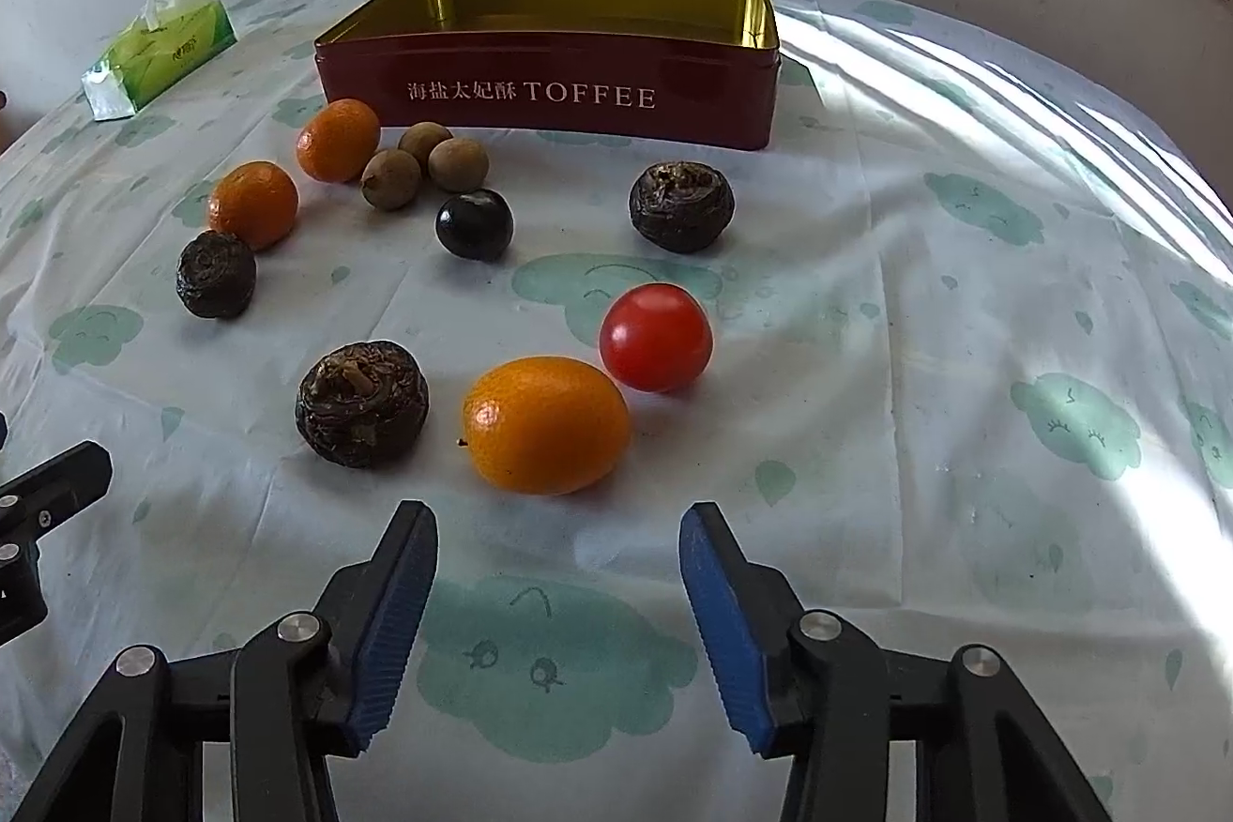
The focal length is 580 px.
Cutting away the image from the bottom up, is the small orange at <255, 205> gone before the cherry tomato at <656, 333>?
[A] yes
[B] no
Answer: [B]
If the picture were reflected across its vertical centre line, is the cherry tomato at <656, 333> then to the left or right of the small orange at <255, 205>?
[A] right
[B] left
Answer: [B]
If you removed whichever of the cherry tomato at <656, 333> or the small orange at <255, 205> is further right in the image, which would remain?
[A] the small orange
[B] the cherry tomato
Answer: [A]
